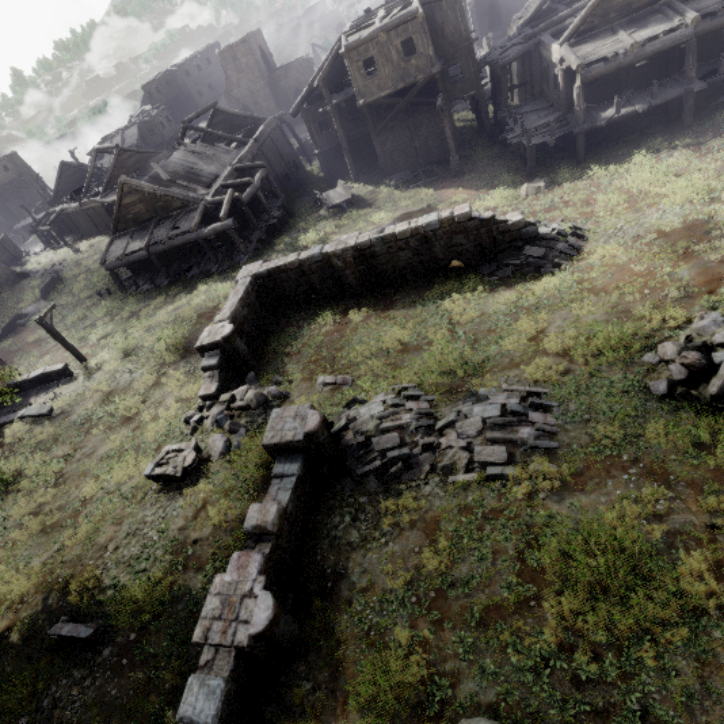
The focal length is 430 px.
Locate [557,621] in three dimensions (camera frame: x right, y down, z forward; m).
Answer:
(3.19, 4.26, 7.37)

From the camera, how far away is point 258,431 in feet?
44.6

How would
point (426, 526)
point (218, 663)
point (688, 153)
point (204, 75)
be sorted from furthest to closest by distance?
point (204, 75), point (688, 153), point (426, 526), point (218, 663)

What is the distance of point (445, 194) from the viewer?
26127mm

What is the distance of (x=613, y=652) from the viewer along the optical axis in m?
6.82

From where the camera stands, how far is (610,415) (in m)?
10.2

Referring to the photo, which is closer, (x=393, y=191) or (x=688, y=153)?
(x=688, y=153)

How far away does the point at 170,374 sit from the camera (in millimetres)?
19203

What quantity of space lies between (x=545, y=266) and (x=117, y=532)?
56.8 ft

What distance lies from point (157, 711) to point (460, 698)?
631 centimetres

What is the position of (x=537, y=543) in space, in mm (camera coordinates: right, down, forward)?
(3360, 3486, 8624)

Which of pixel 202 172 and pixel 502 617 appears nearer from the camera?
pixel 502 617

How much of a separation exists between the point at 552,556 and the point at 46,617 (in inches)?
498

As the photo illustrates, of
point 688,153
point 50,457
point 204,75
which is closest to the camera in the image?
point 50,457

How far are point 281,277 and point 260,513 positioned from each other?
42.0 feet

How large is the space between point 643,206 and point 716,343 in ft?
32.9

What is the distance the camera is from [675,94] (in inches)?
828

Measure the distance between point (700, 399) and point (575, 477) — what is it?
10.1 feet

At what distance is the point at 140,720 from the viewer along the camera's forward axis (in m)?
8.72

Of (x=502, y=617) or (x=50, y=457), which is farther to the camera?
(x=50, y=457)

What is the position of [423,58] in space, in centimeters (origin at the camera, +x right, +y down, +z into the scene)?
(349, -1749, 2516)

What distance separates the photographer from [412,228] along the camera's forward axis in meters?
17.8

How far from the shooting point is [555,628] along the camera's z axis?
24.0 ft
